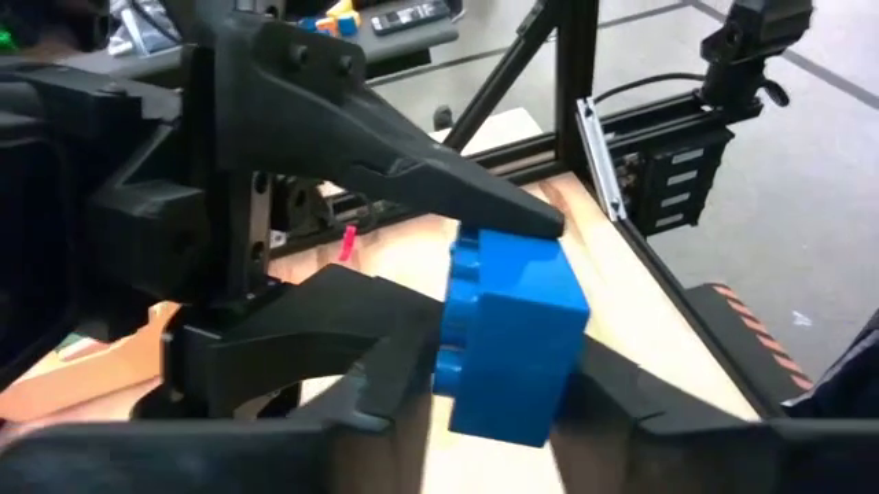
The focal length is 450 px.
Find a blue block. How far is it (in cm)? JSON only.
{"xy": [517, 309], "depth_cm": 7.5}
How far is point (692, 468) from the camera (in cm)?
4.7
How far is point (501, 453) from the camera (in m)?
0.380
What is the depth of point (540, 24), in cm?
45.8
